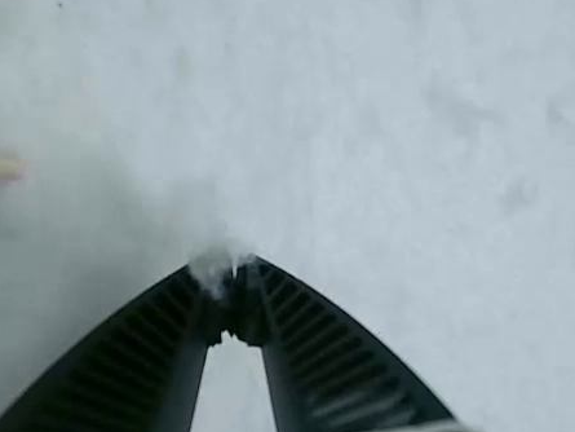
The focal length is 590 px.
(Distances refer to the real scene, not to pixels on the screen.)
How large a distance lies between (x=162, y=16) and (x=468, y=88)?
3.27 inches

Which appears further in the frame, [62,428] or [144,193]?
[144,193]

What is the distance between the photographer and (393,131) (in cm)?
15.5

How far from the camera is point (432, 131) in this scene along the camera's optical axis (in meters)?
0.159

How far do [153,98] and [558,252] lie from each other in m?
0.119

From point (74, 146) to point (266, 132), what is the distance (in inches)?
1.79

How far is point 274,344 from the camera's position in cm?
10.4

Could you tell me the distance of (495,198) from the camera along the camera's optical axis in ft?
0.541

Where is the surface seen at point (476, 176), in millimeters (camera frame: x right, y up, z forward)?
(51, 11, 160)

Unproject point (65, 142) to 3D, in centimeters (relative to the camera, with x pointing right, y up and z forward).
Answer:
(-5.0, 1.6, 12.9)

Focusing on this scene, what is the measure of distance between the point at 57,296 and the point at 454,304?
10.1cm

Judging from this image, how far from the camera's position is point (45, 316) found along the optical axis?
0.421 ft

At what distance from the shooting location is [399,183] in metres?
0.156

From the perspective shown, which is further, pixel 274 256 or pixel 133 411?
pixel 274 256

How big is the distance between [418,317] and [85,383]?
90mm

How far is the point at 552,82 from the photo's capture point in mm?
169

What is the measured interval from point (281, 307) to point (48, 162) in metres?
0.061

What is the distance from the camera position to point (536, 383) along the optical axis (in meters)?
0.168

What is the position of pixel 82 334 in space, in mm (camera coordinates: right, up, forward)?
(-46, -26, 131)

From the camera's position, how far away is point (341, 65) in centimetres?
15.1

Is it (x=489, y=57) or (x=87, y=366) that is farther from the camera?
(x=489, y=57)
